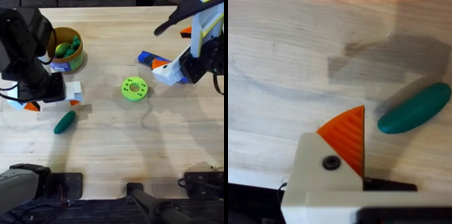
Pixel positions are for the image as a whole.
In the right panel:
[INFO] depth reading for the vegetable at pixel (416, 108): 0.24 m.
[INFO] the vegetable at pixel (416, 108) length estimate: 0.09 m.
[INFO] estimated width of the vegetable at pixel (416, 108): 0.03 m.
